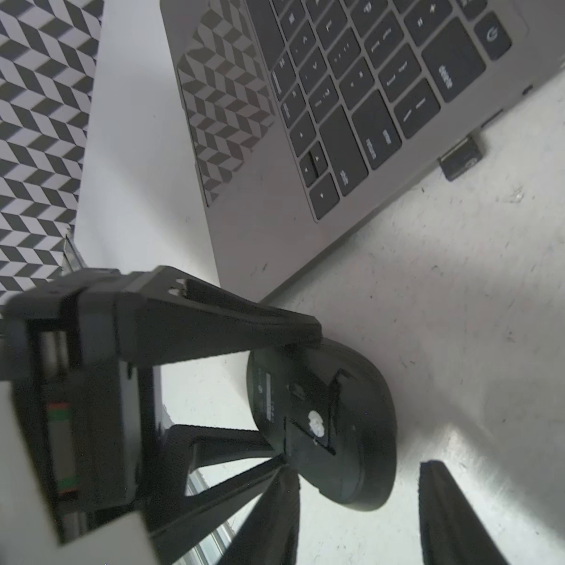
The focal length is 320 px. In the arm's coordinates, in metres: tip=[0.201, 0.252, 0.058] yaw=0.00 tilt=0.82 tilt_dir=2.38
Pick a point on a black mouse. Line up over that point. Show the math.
Black mouse: pixel (350, 415)
Going straight down, the gripper lands at: (385, 434)
Offset right in the image ≈ -0.011 m
Offset up in the image ≈ 0.006 m
Image right, in the arm's axes = (cos(yaw), sin(yaw)) = (cos(0.00), sin(0.00)) = (1.000, 0.000)
Image up, in the arm's axes = (-sin(yaw), cos(yaw)) = (0.000, 1.000)
Move = offset right × image right + offset up × image up = -0.011 × (1.000, 0.000) + 0.006 × (0.000, 1.000) = (-0.011, 0.006) m
New position = tip + move = (0.201, 0.252) + (-0.011, 0.006) = (0.190, 0.258) m
Distance to move = √((-0.011)² + 0.006²) = 0.013 m
Already lined up (within 0.02 m)? 0.013 < 0.02, so yes
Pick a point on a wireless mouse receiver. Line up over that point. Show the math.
Wireless mouse receiver: pixel (464, 157)
Going straight down, the gripper lands at: (385, 434)
Offset right in the image ≈ 0.031 m
Offset up in the image ≈ 0.097 m
Image right, in the arm's axes = (cos(yaw), sin(yaw)) = (cos(0.00), sin(0.00)) = (1.000, 0.000)
Image up, in the arm's axes = (-sin(yaw), cos(yaw)) = (0.000, 1.000)
Move = offset right × image right + offset up × image up = 0.031 × (1.000, 0.000) + 0.097 × (0.000, 1.000) = (0.031, 0.097) m
New position = tip + move = (0.201, 0.252) + (0.031, 0.097) = (0.232, 0.349) m
Distance to move = √(0.031² + 0.097²) = 0.102 m
Already lined up (within 0.02 m)? 0.102 ≥ 0.02, so no
